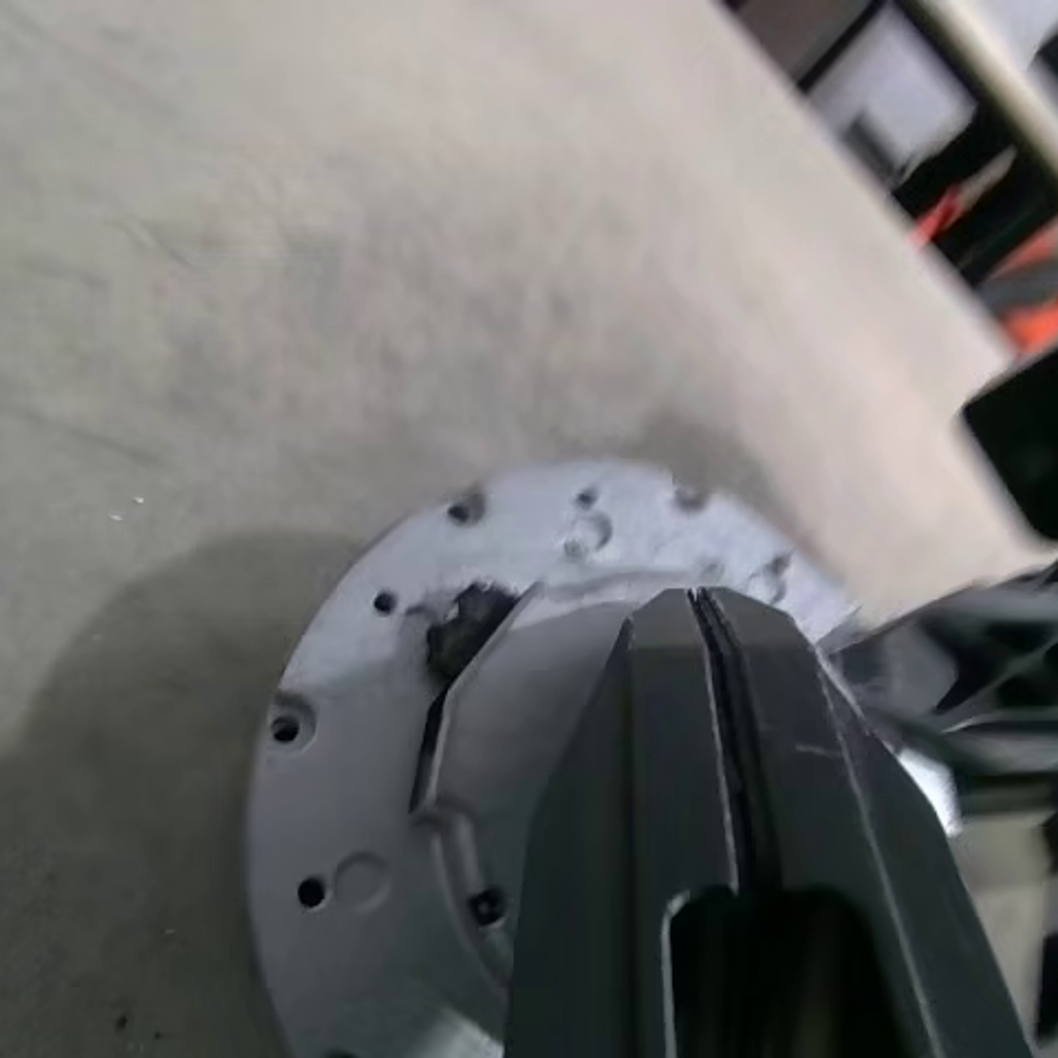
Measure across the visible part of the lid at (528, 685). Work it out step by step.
Real span ~ 8.6 cm
Edge pixels: (272, 1000), (690, 487)
Span in pixels = sqrt((690 - 272)**2 + (1000 - 487)**2) = 662 px
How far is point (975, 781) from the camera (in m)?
0.110
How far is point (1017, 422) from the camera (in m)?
0.185
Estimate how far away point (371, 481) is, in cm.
13.7
